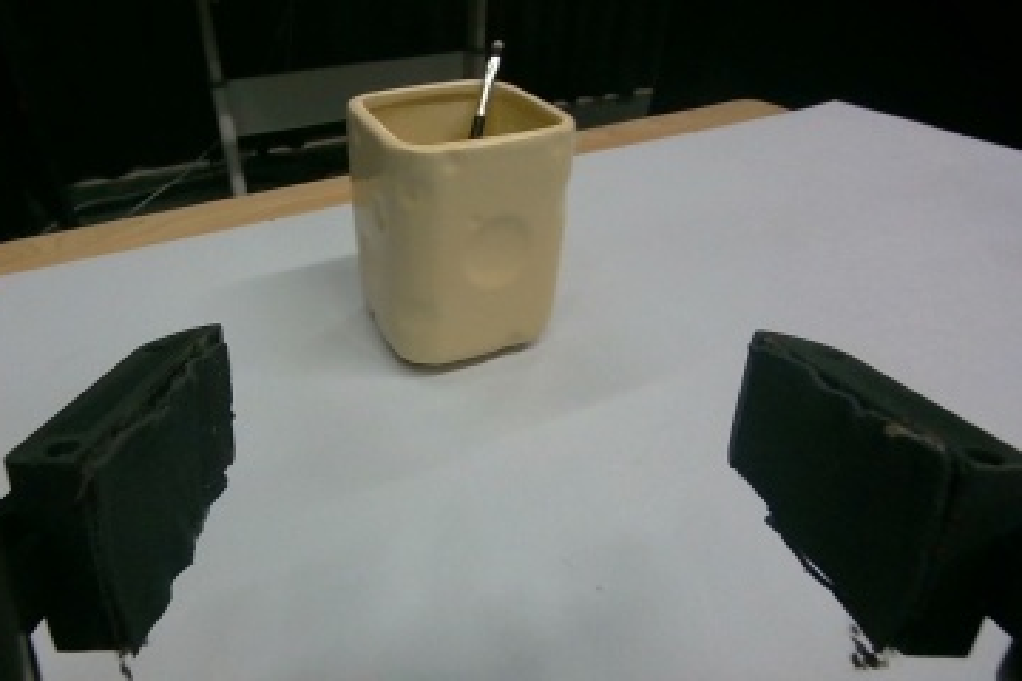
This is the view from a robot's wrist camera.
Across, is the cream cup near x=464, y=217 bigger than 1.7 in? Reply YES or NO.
YES
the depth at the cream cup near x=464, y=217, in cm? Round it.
25 cm
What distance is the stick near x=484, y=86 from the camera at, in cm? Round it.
30 cm
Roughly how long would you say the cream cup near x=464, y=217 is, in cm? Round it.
13 cm
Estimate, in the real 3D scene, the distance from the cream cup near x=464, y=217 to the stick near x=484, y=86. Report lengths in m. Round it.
0.09 m
